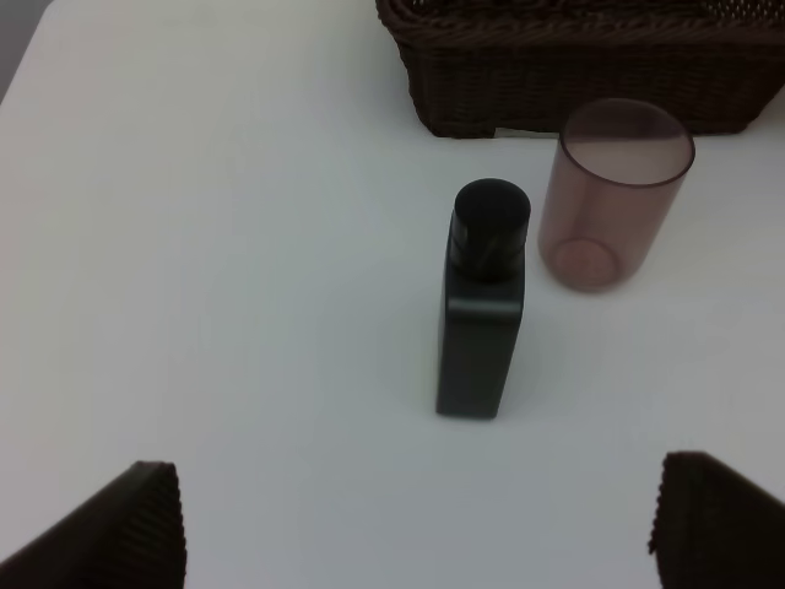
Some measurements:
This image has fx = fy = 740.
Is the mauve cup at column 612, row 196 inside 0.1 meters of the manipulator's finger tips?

No

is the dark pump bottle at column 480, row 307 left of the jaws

No

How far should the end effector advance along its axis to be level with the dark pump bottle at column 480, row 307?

About 7.3 inches along the axis.

